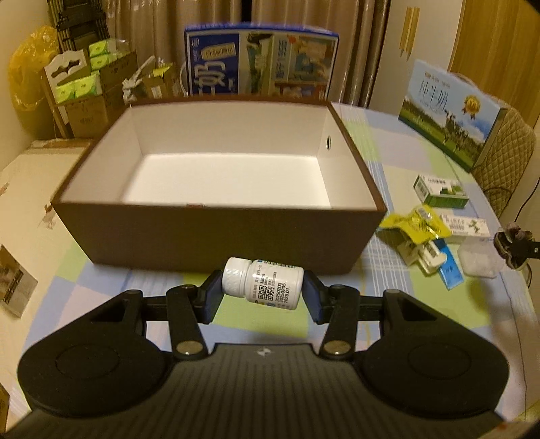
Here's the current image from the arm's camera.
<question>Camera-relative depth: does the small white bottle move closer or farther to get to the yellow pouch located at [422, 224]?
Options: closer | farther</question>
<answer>farther</answer>
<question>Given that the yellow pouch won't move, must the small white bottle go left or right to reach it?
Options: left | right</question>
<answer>right</answer>
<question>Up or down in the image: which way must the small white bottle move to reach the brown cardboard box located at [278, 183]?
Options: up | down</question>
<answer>up</answer>
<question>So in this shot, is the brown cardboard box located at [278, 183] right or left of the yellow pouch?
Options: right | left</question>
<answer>left</answer>
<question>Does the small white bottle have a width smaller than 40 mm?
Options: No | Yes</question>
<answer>Yes</answer>
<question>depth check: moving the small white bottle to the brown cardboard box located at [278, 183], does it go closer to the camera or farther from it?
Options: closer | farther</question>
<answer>farther</answer>
